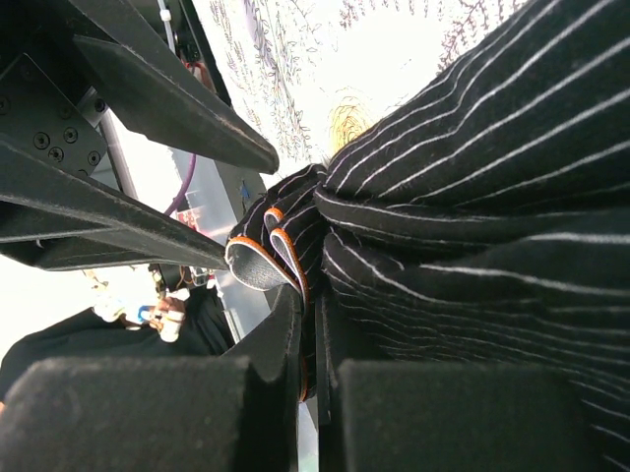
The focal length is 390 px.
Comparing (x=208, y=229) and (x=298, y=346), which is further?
(x=208, y=229)

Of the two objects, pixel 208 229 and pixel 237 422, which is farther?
pixel 208 229

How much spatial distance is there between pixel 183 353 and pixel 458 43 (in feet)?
3.426

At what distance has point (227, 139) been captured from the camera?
141 mm

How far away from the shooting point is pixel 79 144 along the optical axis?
6.15 inches

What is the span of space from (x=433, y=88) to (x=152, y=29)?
99 mm

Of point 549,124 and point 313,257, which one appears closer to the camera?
point 549,124

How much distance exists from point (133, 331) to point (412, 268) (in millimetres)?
1089

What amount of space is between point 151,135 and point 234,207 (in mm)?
193

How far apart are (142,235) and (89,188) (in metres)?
0.020

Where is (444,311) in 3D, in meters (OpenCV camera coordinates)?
(0.022, 0.012, 0.067)

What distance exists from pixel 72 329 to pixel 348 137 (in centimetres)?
111.3

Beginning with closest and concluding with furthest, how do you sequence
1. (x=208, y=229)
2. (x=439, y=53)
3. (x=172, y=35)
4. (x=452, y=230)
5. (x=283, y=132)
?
(x=452, y=230), (x=439, y=53), (x=283, y=132), (x=172, y=35), (x=208, y=229)

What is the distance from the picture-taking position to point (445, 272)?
0.065m

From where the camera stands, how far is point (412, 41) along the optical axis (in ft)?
0.310

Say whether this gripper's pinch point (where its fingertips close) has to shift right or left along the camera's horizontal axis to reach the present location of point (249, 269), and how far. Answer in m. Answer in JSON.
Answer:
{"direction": "left", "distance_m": 0.021}

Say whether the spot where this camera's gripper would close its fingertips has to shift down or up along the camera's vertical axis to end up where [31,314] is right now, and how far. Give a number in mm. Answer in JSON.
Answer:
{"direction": "down", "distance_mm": 329}

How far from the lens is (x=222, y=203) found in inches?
16.08

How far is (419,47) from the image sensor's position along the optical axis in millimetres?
93

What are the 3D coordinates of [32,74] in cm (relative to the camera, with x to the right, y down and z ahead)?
(-9.8, -5.7, 13.2)

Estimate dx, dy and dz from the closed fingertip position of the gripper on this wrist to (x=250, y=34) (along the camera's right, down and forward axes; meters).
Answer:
(-0.030, -0.120, 0.039)

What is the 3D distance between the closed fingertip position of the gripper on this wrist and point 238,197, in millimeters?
197

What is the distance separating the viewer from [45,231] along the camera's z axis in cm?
12.6

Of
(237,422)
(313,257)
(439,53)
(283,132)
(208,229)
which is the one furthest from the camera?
(208,229)

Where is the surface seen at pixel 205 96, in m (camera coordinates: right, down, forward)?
(-0.038, -0.050, 0.134)

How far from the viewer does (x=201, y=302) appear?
1.069 metres

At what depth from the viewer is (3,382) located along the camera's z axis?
0.914 metres
